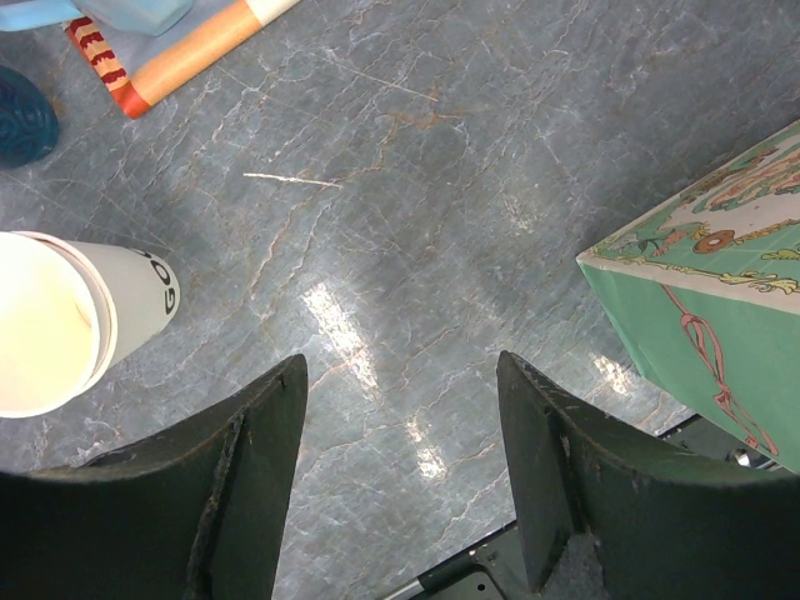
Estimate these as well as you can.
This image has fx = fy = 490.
How long is a straight line from the fingertips to the navy mug seen at 29,121? 30.5 cm
What's the spacing between the jaw tips and the paper cup seen at 48,315? 18.8 cm
How far must the arm move sideways so the gripper is aligned with the light blue mug seen at 126,19? 16.3 cm left
How far forward is the light blue mug seen at 126,19, measured from the fingertips along where the gripper points? 22.9 cm
